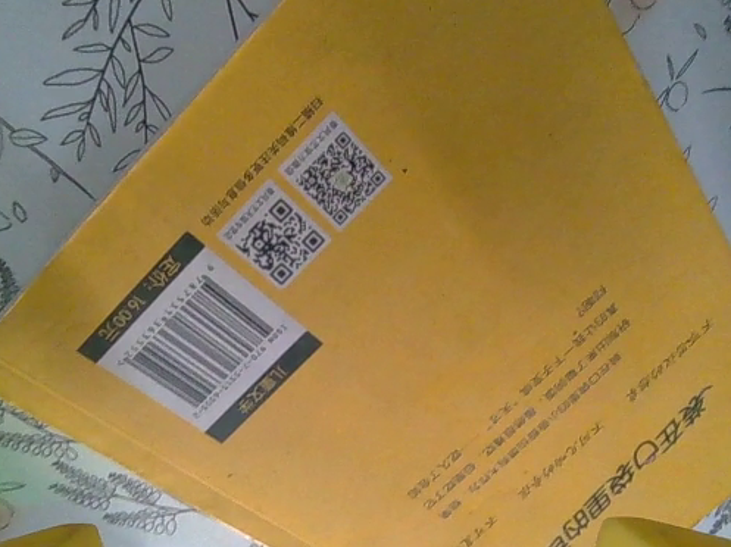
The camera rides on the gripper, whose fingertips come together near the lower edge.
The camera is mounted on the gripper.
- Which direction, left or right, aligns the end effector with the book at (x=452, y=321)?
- Easy: right.
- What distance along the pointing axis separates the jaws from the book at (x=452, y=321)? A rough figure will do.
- 54 millimeters.
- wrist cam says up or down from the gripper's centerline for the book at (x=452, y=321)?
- Up, toward the book at (x=452, y=321).
